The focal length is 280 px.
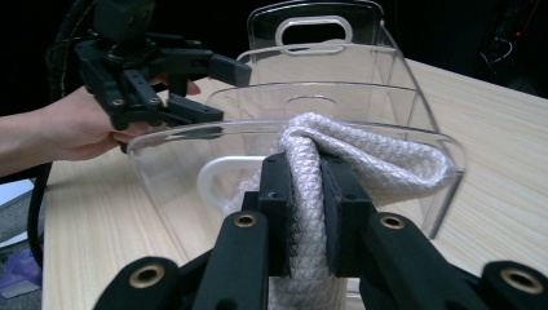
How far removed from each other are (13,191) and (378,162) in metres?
1.735

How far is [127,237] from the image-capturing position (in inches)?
10.13

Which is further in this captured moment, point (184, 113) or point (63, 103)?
point (63, 103)

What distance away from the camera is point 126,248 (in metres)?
0.247

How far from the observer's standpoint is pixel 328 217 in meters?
0.080

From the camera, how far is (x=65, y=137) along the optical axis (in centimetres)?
23.6

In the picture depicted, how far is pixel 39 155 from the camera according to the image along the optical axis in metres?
0.254

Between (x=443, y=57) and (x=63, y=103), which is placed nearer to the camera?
(x=63, y=103)

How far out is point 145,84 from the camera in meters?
0.199

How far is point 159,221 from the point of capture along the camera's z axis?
10.56 inches

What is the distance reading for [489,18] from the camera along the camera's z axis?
130.0cm

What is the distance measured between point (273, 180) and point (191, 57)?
0.213 m

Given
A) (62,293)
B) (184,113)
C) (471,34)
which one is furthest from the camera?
(471,34)

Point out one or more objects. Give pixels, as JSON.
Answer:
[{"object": "white braided rope", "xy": [362, 151]}]

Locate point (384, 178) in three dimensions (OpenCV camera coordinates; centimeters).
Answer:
(3.8, 0.8, 9.4)

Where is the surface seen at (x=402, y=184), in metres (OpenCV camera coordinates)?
(0.043, 0.009, 0.093)

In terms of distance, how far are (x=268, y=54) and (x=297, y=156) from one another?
248mm

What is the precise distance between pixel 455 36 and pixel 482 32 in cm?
10.8
